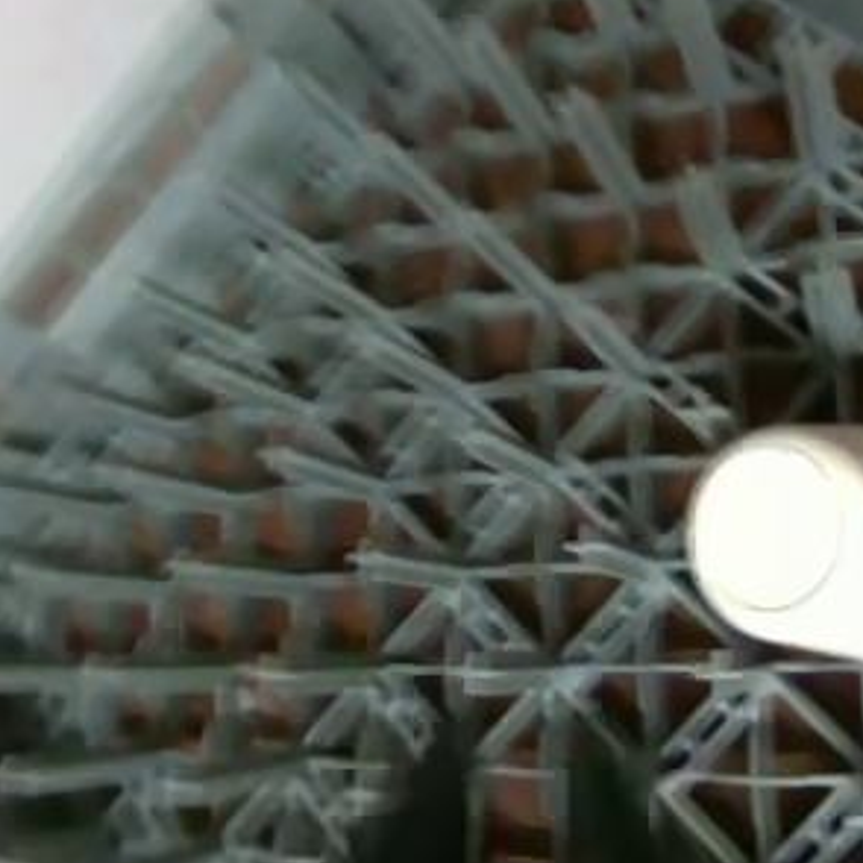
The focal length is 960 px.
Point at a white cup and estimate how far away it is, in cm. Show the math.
Location: (855, 547)
Endpoints: (858, 427), (858, 658)
Span in the image = 658 - 427 = 231 px
True span: about 6.0 cm
Distance from the camera = focal length * true span / span in the image = 960 * 6.0 / 231 = 24.9 cm
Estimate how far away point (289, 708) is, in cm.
40.3
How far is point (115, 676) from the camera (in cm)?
43.9
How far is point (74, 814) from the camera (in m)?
0.420
